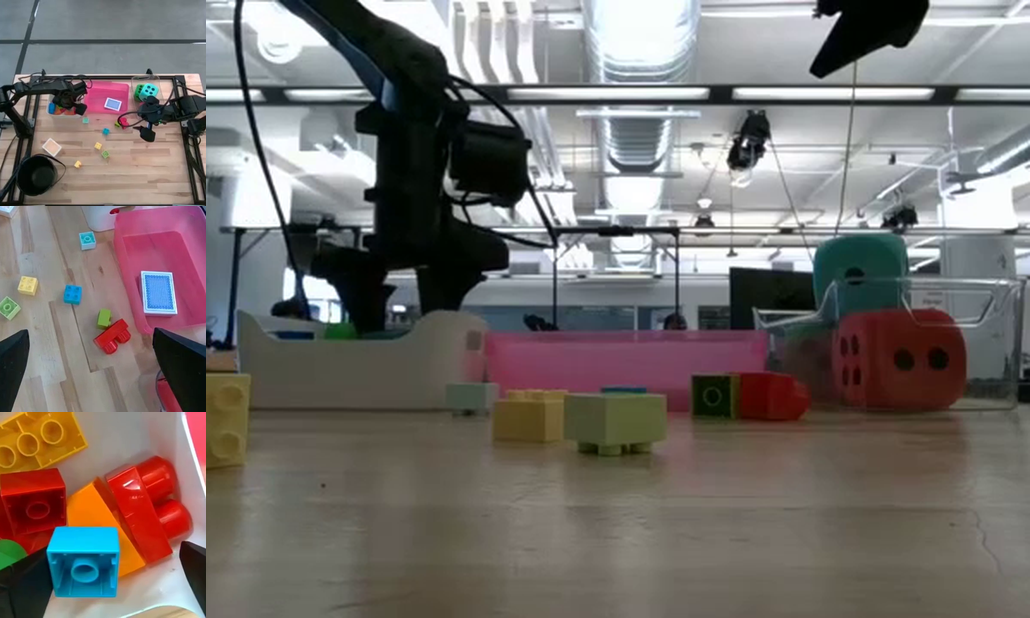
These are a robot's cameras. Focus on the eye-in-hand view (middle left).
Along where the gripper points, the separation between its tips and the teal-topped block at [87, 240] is 13 in.
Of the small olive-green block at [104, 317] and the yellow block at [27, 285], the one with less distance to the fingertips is the small olive-green block.
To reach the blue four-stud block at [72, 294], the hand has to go left.
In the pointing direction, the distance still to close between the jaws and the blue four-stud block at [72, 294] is 10 in.
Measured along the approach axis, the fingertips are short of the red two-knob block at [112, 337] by 8 in.
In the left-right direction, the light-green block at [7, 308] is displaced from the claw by 6 in to the left.
